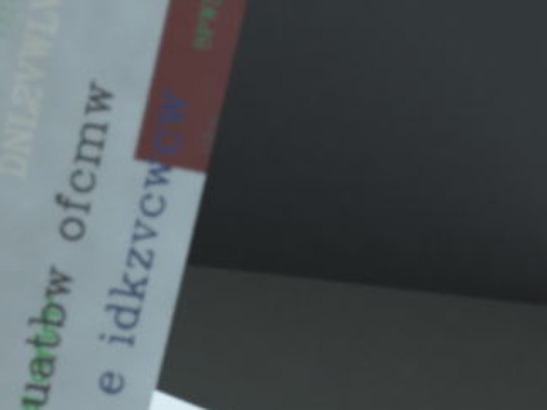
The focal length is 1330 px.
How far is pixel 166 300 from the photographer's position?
0.24 metres

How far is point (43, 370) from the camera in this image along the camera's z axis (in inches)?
9.37

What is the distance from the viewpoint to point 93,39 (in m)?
0.23

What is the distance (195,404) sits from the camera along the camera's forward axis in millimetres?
2954
